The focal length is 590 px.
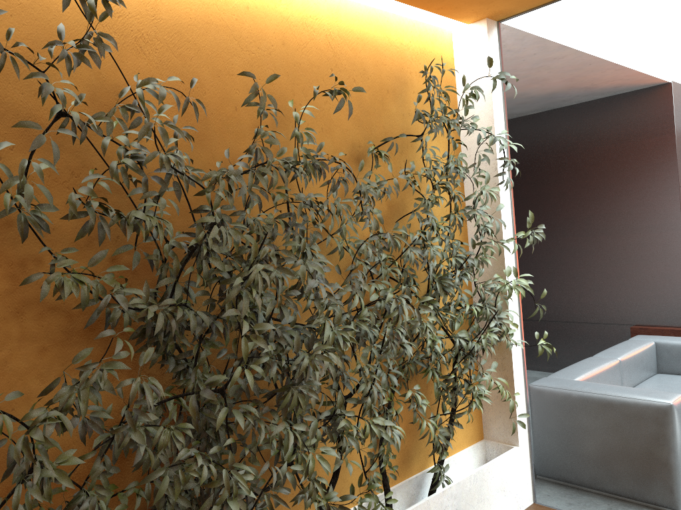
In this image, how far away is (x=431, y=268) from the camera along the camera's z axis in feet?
9.90

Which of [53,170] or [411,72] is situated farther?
[411,72]

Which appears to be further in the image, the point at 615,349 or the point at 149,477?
the point at 615,349

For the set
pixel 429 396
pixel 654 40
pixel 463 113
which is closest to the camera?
pixel 429 396

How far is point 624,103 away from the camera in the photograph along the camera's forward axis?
6020 millimetres

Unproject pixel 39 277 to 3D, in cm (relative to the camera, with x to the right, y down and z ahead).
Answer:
(-87, 7, 170)

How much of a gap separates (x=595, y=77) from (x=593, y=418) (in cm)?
311

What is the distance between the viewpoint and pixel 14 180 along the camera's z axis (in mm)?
1812

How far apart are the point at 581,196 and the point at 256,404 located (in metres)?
5.22

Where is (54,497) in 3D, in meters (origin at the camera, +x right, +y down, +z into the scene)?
(-0.98, 0.83, 2.02)

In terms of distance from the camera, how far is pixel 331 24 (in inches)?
118

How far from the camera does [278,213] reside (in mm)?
2720

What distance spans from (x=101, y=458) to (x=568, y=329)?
5.88m

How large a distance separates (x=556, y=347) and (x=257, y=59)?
17.6 ft

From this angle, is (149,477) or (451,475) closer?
(149,477)

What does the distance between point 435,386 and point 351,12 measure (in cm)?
203

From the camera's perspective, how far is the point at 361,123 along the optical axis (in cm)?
312

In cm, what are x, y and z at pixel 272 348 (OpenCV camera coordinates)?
(-24, 33, 204)

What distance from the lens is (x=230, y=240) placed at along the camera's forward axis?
2.15 meters

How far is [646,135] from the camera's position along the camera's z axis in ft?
19.3

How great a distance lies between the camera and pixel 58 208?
197 centimetres

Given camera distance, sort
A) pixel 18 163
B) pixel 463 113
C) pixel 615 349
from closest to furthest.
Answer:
pixel 18 163
pixel 463 113
pixel 615 349

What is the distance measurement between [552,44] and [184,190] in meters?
3.10
